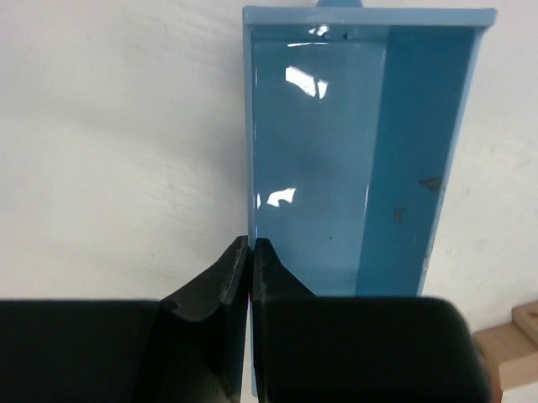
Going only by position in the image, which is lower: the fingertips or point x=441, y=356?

point x=441, y=356

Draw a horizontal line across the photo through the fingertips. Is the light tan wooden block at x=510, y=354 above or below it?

below

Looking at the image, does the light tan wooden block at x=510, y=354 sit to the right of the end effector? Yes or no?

yes

